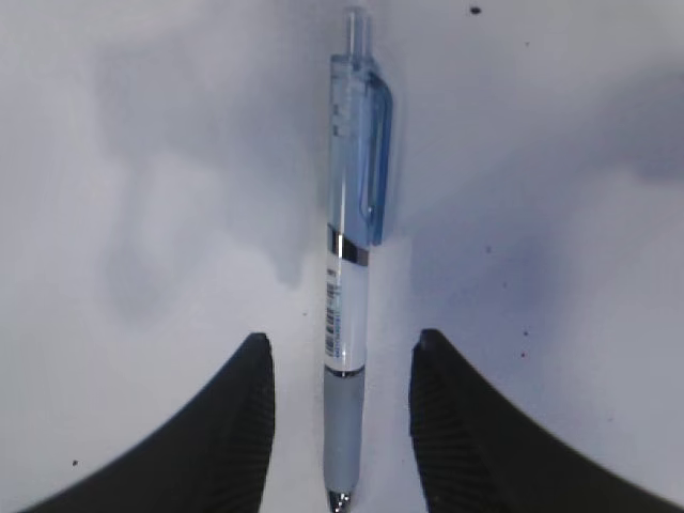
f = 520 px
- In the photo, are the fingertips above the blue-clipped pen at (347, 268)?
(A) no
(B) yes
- (A)
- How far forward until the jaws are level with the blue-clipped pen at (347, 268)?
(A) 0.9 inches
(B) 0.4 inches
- (A)
